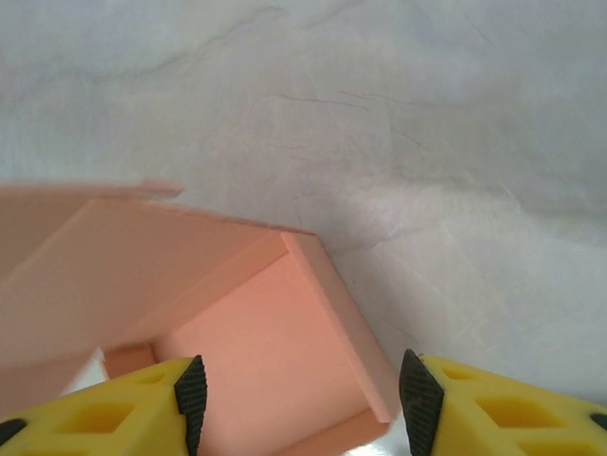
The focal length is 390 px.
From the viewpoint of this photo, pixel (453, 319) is 0.20 meters away.
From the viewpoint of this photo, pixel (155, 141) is 0.29 meters away.
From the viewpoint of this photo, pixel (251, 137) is 0.25 meters away.
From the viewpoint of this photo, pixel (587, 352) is 0.17 meters away.
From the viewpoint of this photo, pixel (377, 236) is 0.21 meters away.
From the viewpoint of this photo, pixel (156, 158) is 0.28 meters away.
